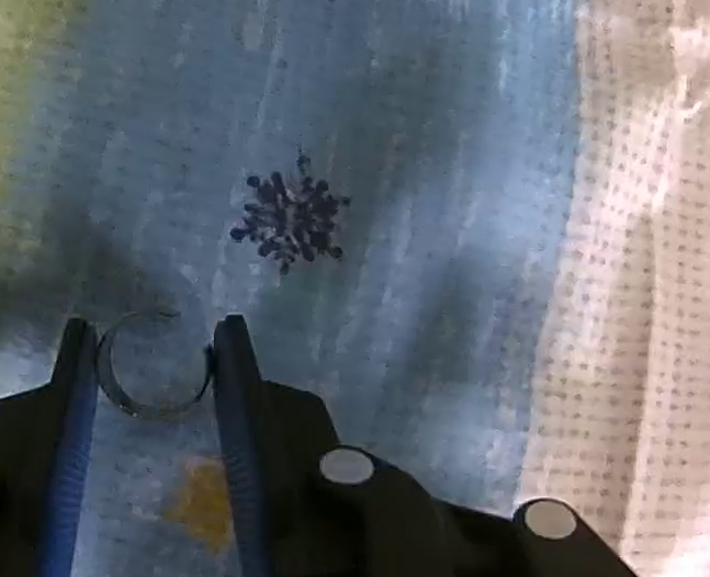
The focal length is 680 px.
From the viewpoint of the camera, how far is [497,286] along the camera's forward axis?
14.1cm

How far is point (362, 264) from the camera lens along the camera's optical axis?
0.447ft

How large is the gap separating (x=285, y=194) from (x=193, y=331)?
0.108ft

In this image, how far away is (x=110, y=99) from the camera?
0.129 m

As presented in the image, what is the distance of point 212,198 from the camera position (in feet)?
0.432

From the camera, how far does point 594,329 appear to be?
0.476 ft

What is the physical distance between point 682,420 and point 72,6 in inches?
6.74

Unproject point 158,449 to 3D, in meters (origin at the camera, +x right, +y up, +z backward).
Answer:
(-0.037, -0.033, -0.127)

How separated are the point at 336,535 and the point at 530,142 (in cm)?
9.8

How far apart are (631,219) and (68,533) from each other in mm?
132

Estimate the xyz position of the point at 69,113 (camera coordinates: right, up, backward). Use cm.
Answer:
(-5.9, 3.6, -12.7)

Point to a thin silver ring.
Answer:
[153,373]

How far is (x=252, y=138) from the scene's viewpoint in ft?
0.439

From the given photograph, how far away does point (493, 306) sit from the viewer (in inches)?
5.54

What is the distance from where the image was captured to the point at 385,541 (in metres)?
0.074
